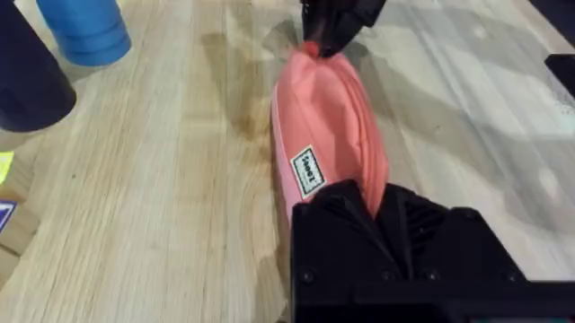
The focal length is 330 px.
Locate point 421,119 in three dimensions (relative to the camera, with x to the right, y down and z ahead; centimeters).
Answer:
(15.1, -5.0, 36.2)

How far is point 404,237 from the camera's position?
14.9 cm

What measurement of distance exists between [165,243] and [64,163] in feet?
0.411

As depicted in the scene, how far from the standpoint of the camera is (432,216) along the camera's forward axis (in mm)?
162

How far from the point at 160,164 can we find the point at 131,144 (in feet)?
0.123

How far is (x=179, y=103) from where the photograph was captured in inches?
13.60

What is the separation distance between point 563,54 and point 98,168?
58.8cm

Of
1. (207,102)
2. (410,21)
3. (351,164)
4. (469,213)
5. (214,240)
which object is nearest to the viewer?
(469,213)

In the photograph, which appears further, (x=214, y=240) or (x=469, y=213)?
(x=214, y=240)

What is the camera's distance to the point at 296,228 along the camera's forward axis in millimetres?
150

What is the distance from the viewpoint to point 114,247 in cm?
25.3

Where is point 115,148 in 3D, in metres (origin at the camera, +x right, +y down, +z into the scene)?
(-0.158, -0.015, 0.306)

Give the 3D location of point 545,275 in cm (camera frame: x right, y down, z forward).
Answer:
(21.5, 9.2, 27.0)

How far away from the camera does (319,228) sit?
14.9 centimetres

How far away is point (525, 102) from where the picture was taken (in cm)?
39.5

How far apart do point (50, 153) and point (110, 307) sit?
158mm

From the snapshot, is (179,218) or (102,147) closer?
(179,218)

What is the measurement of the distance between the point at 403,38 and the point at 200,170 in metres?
0.337

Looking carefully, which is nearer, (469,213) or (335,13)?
(469,213)

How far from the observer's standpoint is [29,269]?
0.238 metres

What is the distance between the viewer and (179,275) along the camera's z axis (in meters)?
0.245

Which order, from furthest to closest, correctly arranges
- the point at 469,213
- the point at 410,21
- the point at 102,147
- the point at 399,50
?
the point at 410,21 > the point at 399,50 > the point at 102,147 > the point at 469,213

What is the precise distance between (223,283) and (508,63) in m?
0.457
